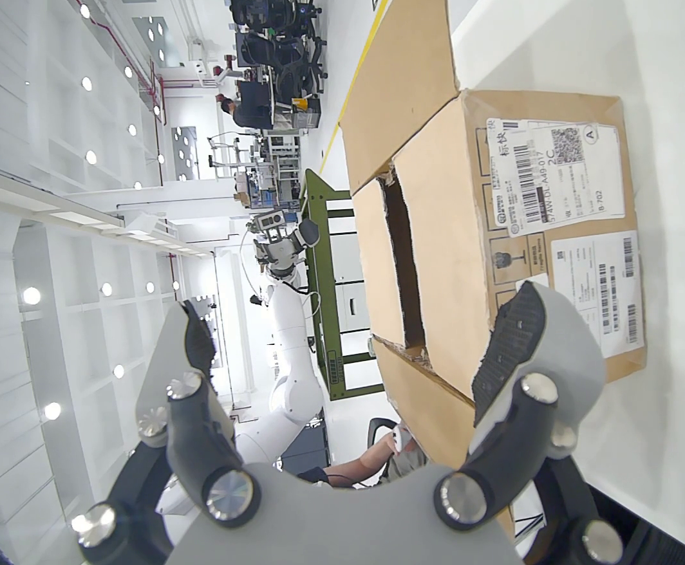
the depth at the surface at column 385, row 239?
The surface at column 385, row 239 sits about 1.3 ft away.
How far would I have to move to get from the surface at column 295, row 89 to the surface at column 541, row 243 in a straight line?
They're about 15.2 ft apart.
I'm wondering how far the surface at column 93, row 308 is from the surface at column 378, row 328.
Somewhere around 20.1 ft.
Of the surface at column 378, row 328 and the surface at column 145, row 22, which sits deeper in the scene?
That would be the surface at column 145, row 22.
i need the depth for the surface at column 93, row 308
Maybe 16.4 ft.
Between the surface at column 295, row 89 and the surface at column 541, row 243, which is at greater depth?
The farther one is the surface at column 295, row 89.
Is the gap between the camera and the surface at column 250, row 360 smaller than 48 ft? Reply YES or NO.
YES
